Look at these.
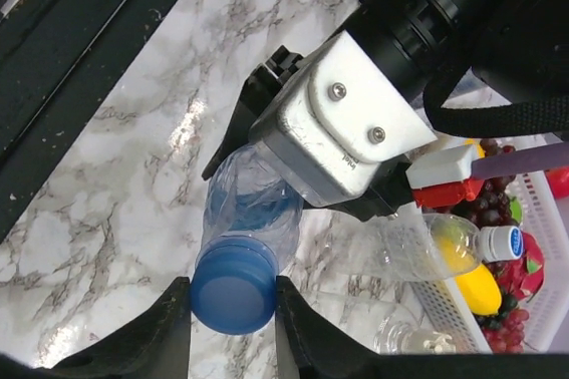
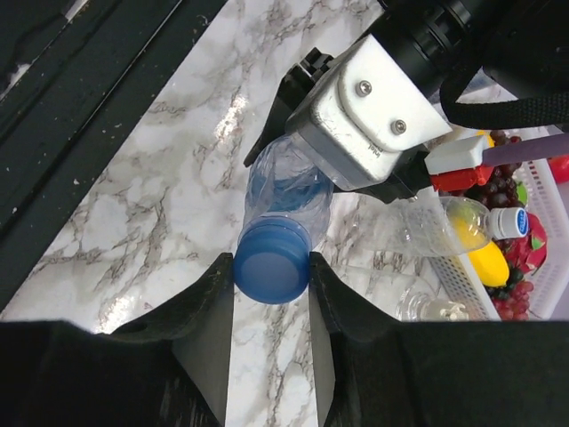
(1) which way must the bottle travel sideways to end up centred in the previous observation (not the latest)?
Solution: Left
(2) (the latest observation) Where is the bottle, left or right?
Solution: Right
